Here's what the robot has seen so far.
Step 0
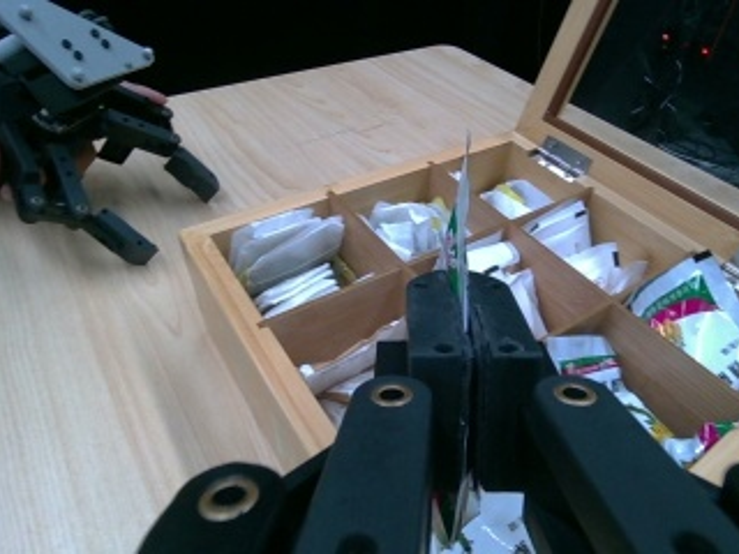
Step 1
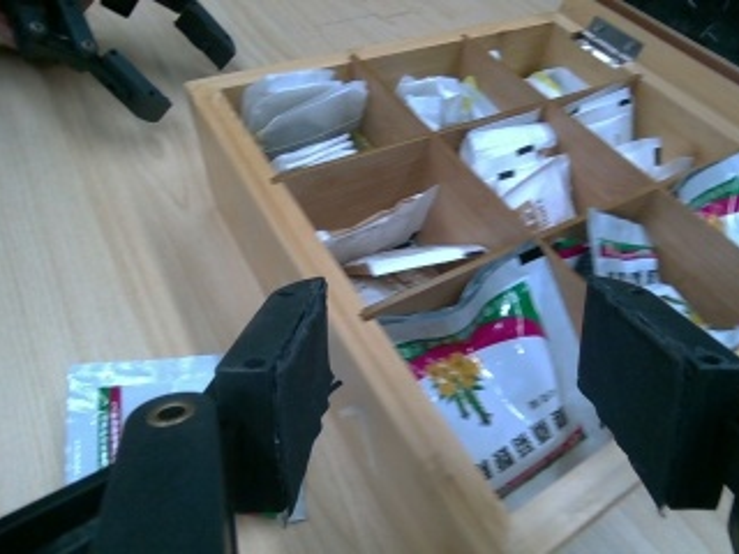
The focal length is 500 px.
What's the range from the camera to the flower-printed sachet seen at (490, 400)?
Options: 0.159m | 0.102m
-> 0.159m
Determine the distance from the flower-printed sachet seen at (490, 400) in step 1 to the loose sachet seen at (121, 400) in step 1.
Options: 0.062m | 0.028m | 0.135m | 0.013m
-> 0.135m
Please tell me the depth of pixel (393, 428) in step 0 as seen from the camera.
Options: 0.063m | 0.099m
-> 0.063m
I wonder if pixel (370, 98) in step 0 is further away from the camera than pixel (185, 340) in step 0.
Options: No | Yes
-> Yes
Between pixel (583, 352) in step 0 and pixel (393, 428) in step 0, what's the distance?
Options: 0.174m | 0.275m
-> 0.174m
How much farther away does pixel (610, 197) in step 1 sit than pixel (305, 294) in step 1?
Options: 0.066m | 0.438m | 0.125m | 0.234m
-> 0.125m
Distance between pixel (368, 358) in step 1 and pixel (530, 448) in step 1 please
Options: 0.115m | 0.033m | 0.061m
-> 0.061m
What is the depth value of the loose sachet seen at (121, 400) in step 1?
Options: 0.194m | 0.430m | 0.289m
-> 0.194m
